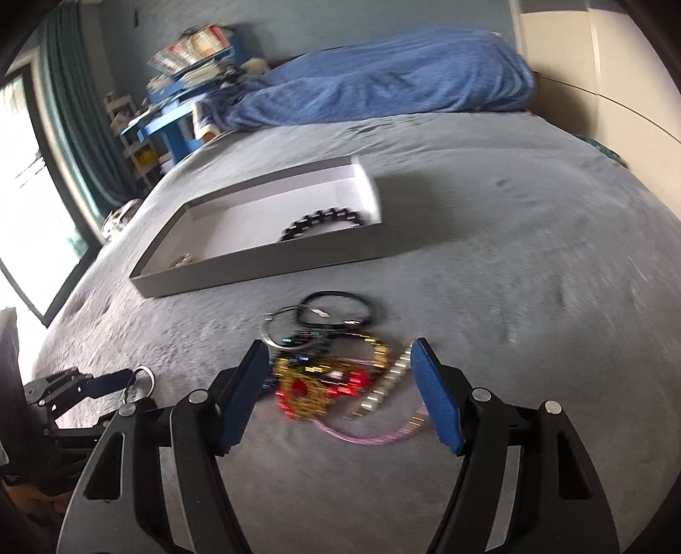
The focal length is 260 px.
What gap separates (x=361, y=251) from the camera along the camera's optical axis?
23.0 centimetres

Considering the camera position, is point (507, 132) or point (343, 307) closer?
point (343, 307)

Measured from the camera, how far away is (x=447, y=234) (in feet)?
0.795

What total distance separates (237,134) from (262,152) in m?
0.429

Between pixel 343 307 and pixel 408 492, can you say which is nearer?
pixel 408 492

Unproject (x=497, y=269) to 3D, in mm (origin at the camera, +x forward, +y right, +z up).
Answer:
(196, 138, 9)

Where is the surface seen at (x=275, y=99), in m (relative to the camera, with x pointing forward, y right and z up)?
(0.855, -0.251, 0.730)

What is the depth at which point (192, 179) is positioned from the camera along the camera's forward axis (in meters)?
0.605

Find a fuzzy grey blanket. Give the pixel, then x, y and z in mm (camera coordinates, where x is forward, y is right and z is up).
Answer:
(510, 239), at (218, 173, 41)

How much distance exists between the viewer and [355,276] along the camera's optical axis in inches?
8.90

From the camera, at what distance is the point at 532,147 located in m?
0.400

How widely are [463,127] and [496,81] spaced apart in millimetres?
351

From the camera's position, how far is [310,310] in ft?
0.685

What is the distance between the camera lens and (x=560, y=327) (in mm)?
141

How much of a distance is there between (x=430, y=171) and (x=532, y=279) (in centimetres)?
24.0

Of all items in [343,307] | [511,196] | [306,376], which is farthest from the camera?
[511,196]

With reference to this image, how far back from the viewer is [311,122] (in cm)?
86.8

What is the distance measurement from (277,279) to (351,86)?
34.99 inches
